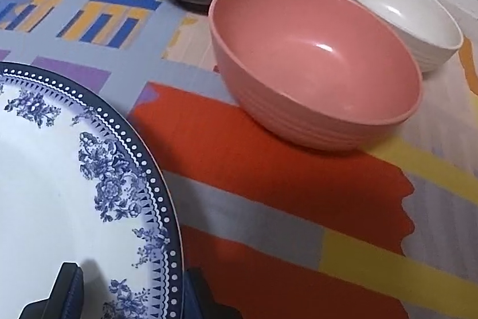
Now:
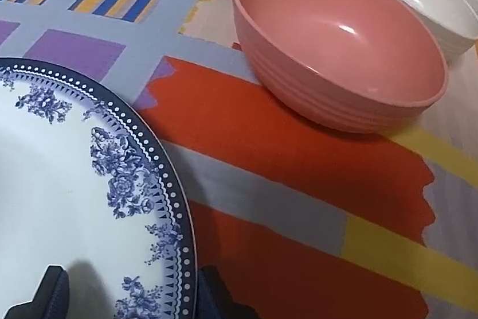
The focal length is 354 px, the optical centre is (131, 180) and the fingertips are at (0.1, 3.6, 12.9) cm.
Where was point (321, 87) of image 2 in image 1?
[295, 111]
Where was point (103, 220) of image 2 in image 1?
[91, 223]
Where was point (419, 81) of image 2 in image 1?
[393, 97]
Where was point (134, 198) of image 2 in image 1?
[122, 202]
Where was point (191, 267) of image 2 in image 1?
[178, 270]
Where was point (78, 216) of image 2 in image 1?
[67, 219]
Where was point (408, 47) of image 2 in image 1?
[384, 64]
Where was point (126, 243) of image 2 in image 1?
[113, 247]
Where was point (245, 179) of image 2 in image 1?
[225, 199]
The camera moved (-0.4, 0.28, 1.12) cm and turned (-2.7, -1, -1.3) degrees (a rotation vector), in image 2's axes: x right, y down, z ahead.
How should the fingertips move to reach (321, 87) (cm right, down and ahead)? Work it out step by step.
In image 1: (295, 111)
Lens distortion: too large to triangulate
Depth by eye ≈ 12.7 cm
Right of the camera ≈ 7.8 cm
Down from the camera ≈ -3.8 cm
Offset = (right, down, depth) − fingertips = (7.8, -3.8, 12.7) − (0.1, 3.6, 12.9) = (7.7, -7.4, -0.2) cm
Would the fingertips close on that exact spot? no
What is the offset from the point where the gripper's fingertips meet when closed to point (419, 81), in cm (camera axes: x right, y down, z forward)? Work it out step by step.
In image 1: (393, 97)
Lens distortion: too large to triangulate
Depth by eye ≈ 14.1 cm
Right of the camera ≈ 15.8 cm
Down from the camera ≈ -5.5 cm
Offset = (right, down, depth) − fingertips = (15.8, -5.5, 14.1) − (0.1, 3.6, 12.9) = (15.7, -9.1, 1.2) cm
Would the fingertips close on that exact spot? no
